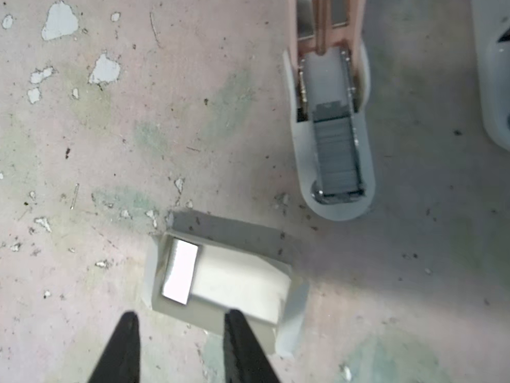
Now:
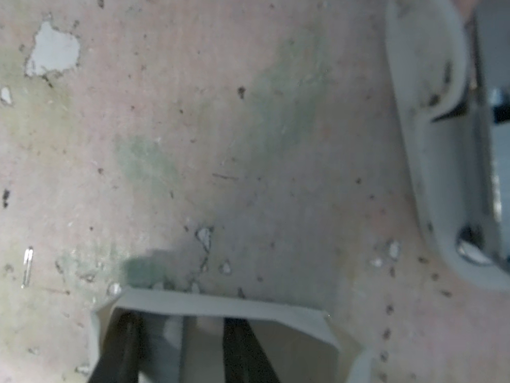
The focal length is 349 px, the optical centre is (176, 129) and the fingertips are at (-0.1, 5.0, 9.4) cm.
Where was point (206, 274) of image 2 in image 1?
[178, 207]
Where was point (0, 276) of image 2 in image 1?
[57, 201]
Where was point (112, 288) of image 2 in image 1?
[123, 212]
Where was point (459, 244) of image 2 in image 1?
[312, 191]
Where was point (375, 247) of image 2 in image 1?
[275, 197]
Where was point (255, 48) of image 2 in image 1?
[215, 77]
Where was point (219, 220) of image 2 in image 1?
[188, 175]
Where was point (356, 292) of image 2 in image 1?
[263, 224]
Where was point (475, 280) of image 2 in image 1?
[321, 212]
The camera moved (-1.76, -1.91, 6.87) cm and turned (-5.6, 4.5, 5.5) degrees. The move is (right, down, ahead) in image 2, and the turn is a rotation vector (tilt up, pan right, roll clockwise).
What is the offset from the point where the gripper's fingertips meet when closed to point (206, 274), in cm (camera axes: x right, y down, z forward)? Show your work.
Same point in image 1: (178, 207)
Lens distortion: small
Without the rotation = (178, 207) rotated by (5.6, -4.5, -5.5) degrees = (157, 173)
Disparity in y = 173 - 274 = -101 px
Pixels from centre = 173 - 129 = 44 px
Depth = (focal length * move down - pixels from centre * move ahead) / disparity = (349 * (-1.91) - 44 * 6.87) / (-101) = (-666.59 - 302.28) / (-101) = -968.87 / (-101) = 9.6 cm
Right of the camera ≈ 0.8 cm
Down from the camera ≈ 3.7 cm
From the fingertips = (right, down, depth) - fingertips = (0.8, 3.7, 9.6) - (-0.1, 5.0, 9.4) = (0.9, -1.3, 0.2) cm
Between the fingers? maybe
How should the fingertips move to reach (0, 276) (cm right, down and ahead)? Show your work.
Same point in image 1: (57, 201)
Lens distortion: small
Without the rotation = (57, 201) rotated by (5.6, -4.5, -5.5) degrees = (34, 180)
Disparity in y = 180 - 276 = -96 px
Pixels from centre = 180 - 129 = 51 px
Depth = (focal length * move down - pixels from centre * move ahead) / disparity = (349 * (-1.91) - 51 * 6.87) / (-96) = (-666.59 - 350.37) / (-96) = -1016.96 / (-96) = 10.6 cm
Right of the camera ≈ -5.4 cm
Down from the camera ≈ 4.2 cm
From the fingertips = (right, down, depth) - fingertips = (-5.4, 4.2, 10.6) - (-0.1, 5.0, 9.4) = (-5.3, -0.8, 1.2) cm
Between the fingers? no
